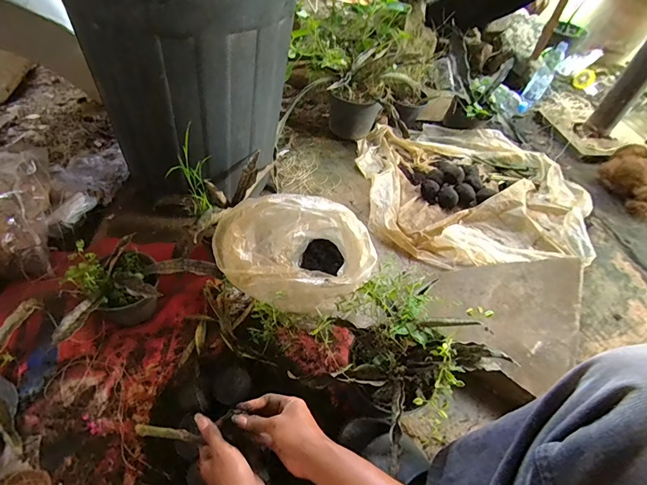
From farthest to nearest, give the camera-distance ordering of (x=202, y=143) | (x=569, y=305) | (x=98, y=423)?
(x=569, y=305) → (x=202, y=143) → (x=98, y=423)

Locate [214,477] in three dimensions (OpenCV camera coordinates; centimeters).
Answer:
(-12.5, 26.6, 41.1)

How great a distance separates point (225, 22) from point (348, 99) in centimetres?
60.8

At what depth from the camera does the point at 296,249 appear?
77.3 cm

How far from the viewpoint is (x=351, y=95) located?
3.782ft

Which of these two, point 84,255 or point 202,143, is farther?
point 202,143

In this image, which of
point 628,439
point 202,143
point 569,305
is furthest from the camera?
point 569,305

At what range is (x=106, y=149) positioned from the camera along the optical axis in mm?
1060

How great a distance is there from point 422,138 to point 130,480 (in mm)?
1236

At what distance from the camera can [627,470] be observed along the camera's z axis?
0.286m

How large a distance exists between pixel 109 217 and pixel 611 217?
1.394 m

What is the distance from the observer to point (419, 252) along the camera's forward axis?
958 mm

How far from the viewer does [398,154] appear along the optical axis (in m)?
1.223

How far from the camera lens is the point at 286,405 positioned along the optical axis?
48.2 centimetres

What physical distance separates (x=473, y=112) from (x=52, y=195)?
4.193 feet

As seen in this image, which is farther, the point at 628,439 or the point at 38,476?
the point at 38,476

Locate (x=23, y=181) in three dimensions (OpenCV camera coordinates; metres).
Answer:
(-0.655, -0.133, 0.744)

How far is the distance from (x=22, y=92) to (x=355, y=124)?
118.1 centimetres

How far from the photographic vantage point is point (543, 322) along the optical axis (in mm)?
789

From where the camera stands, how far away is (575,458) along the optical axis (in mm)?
306

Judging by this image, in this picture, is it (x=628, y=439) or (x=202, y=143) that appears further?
(x=202, y=143)

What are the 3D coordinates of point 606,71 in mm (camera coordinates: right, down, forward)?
(1332, -815, 1930)

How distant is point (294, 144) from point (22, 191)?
760mm
